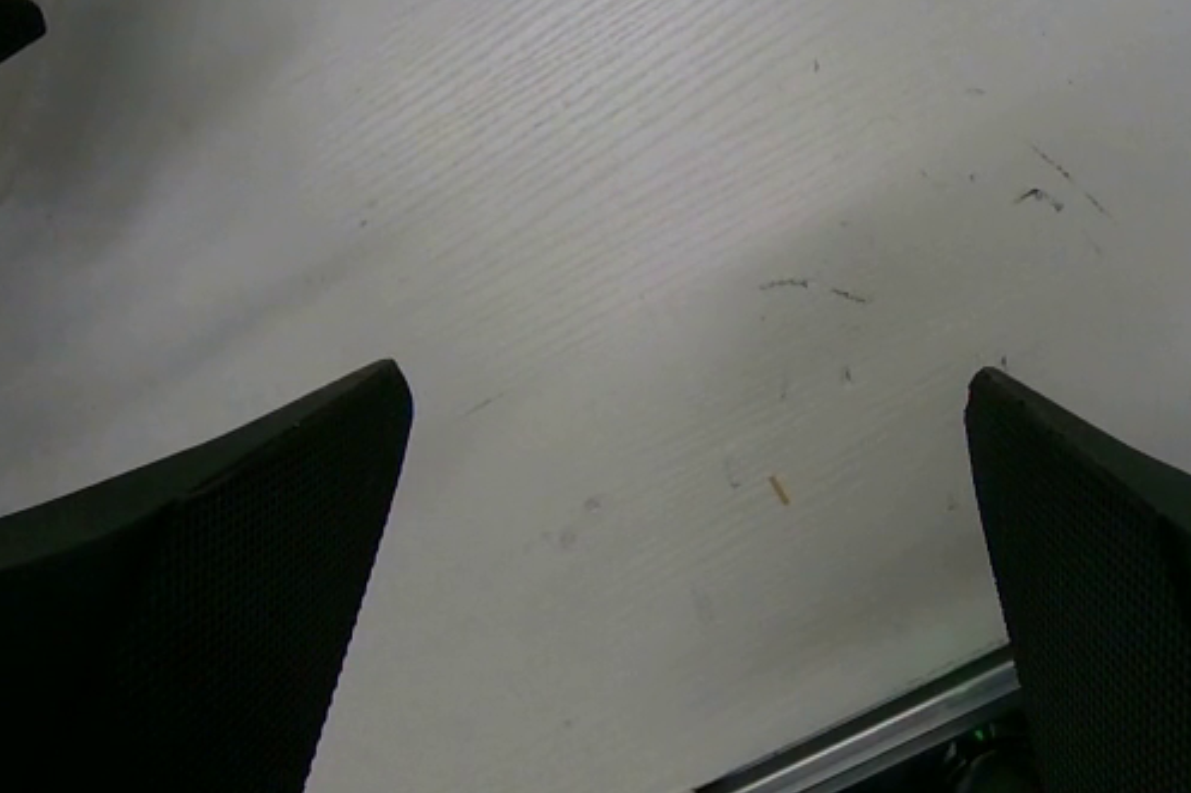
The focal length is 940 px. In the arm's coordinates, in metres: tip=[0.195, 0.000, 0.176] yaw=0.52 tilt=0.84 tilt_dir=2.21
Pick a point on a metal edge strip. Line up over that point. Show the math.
Metal edge strip: pixel (868, 758)
Where the gripper would land: (773, 302)
Offset right in the picture ≈ 0.035 m
Offset up in the picture ≈ -0.156 m
Picture right, in the arm's axes = (cos(yaw), sin(yaw)) = (cos(0.52), sin(0.52)) = (0.868, 0.497)
Picture up, in the arm's axes = (-sin(yaw), cos(yaw)) = (-0.497, 0.868)
Move = offset right · picture right + offset up · picture up = 0.035 · (0.868, 0.497) + (-0.156) · (-0.497, 0.868) = (0.108, -0.118) m
Goal = tip + move = (0.195, 0.000) + (0.108, -0.118) = (0.303, -0.118) m
Length of the move = √(0.108² + (-0.118)²) = 0.160 m
Lined up before moving (within 0.02 m)? 0.160 ≥ 0.02, so no
